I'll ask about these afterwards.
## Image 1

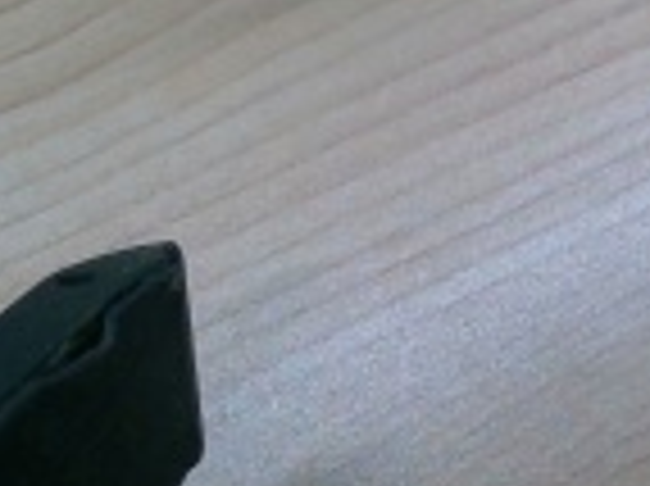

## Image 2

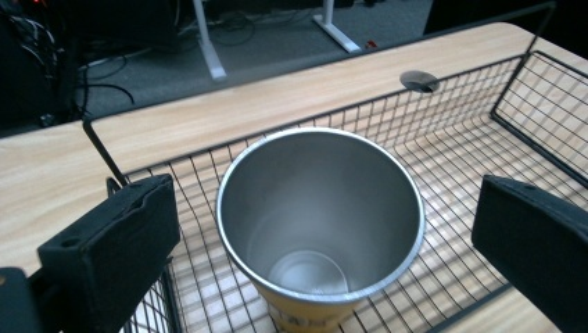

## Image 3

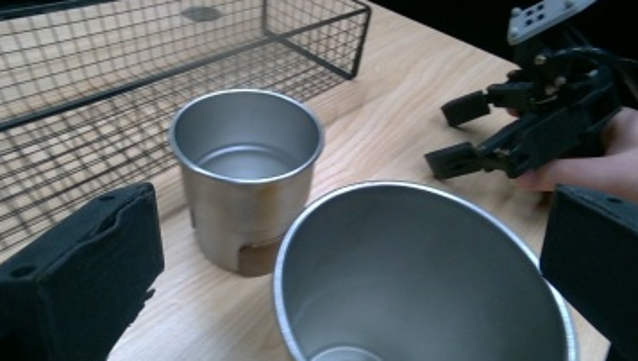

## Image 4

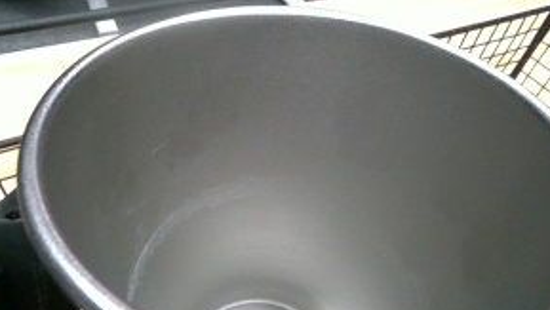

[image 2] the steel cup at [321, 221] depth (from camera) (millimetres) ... 195
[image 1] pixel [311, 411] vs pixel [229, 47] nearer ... pixel [311, 411]
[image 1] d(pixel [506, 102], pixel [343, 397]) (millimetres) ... 47
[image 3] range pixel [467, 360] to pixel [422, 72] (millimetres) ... 365
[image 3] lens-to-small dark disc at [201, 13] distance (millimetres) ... 488
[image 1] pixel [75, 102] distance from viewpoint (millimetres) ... 147
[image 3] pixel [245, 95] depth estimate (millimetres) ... 227
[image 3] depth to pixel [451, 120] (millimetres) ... 377
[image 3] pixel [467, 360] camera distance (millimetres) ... 155
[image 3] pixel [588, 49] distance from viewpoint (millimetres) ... 243
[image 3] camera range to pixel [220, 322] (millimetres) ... 211
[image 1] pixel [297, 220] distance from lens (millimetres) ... 131
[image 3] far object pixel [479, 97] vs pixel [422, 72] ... pixel [422, 72]
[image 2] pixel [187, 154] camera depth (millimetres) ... 191
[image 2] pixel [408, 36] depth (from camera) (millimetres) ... 1748
